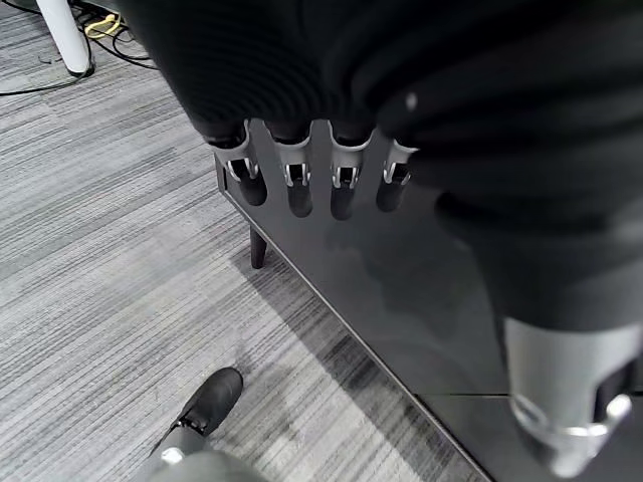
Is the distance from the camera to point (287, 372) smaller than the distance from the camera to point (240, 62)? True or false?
false
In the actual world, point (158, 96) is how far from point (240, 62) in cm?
98.2 centimeters
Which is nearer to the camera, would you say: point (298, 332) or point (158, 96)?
point (298, 332)
